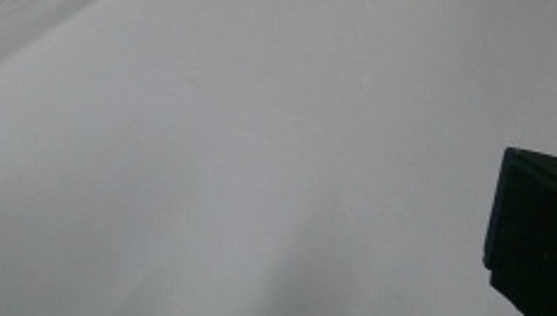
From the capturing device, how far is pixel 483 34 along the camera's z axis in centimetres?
28.1

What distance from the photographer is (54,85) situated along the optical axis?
181mm

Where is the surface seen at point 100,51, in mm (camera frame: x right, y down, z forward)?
(-71, -42, 199)

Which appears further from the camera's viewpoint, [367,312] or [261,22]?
[261,22]

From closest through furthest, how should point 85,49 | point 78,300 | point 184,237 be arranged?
point 78,300
point 184,237
point 85,49

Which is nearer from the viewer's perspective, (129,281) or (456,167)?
(129,281)

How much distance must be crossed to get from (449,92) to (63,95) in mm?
163

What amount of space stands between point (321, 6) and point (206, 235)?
0.148m

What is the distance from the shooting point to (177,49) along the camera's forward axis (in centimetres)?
21.3

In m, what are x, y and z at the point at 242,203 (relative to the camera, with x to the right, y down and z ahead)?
(-0.012, 0.015, 0.173)

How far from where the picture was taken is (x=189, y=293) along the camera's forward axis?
5.82 inches

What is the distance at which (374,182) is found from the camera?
0.640 feet

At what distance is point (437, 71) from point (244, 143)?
10.8 centimetres

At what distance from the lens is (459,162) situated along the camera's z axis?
0.703 ft

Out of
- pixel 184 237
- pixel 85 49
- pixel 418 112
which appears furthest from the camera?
pixel 418 112

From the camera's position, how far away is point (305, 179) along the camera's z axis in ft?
0.613

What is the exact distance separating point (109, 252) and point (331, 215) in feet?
0.241

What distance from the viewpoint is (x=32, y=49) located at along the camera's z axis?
0.189 metres

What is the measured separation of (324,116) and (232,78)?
3.9 centimetres

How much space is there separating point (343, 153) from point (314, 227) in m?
0.037

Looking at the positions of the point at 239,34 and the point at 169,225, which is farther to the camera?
the point at 239,34

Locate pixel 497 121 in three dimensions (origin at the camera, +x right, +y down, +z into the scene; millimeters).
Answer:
(90, -16, 237)

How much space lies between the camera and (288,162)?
0.190 meters
